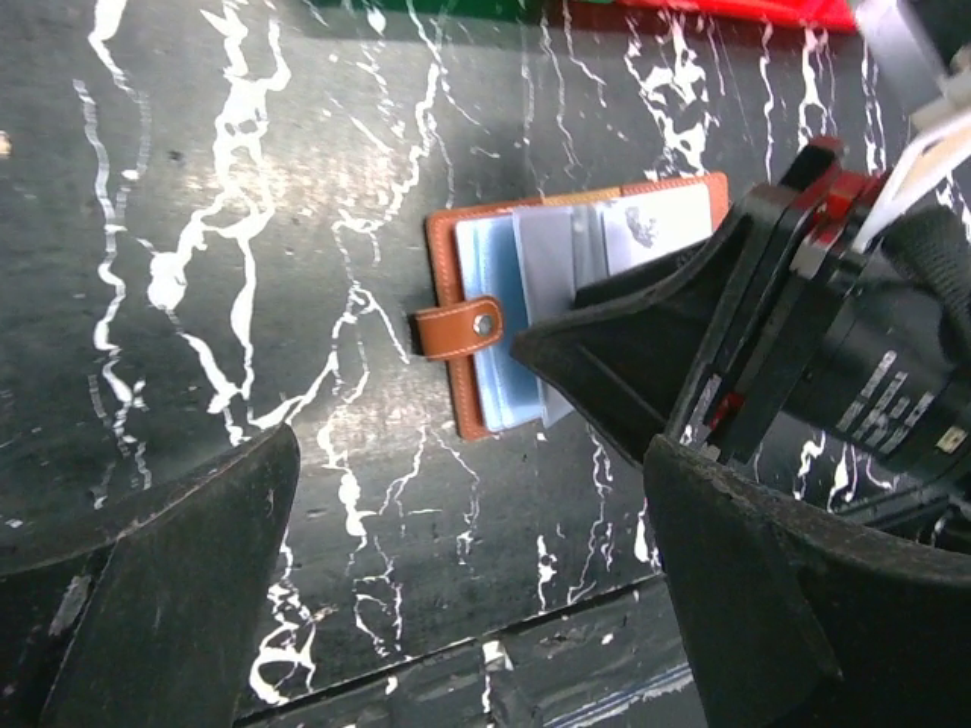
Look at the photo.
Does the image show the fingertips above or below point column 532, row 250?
below
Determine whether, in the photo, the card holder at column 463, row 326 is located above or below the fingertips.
above
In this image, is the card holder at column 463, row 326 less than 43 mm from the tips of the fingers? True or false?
false
